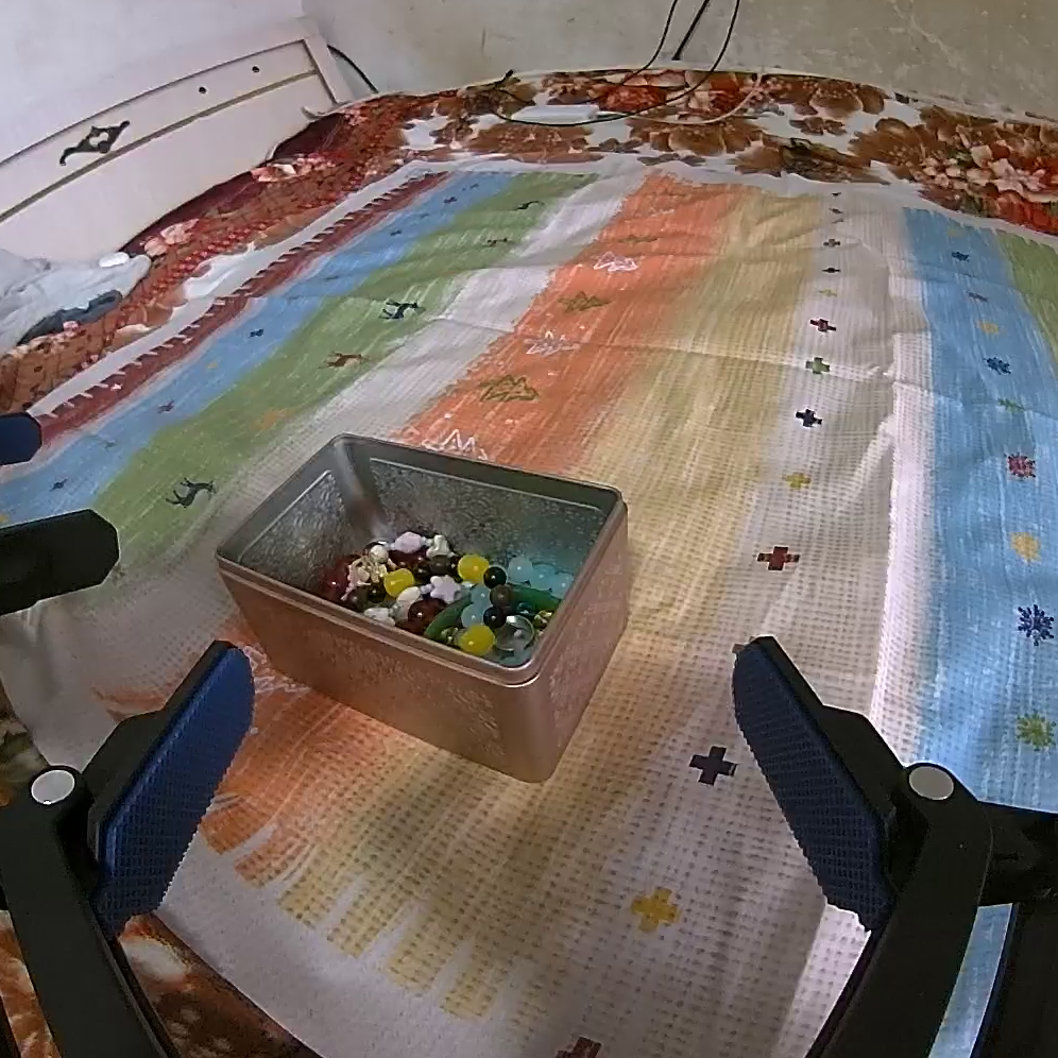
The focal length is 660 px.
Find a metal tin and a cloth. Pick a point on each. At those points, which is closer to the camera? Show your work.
Metal tin: pixel (360, 491), depth ≈ 31.2 cm
Cloth: pixel (1, 300), depth ≈ 63.9 cm
Comparison: 31.2 < 63.9
Closer to the camera: metal tin
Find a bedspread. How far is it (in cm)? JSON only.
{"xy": [1027, 487], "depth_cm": 28.7}
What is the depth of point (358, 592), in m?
0.300
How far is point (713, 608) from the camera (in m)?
0.272
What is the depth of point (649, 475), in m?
0.347
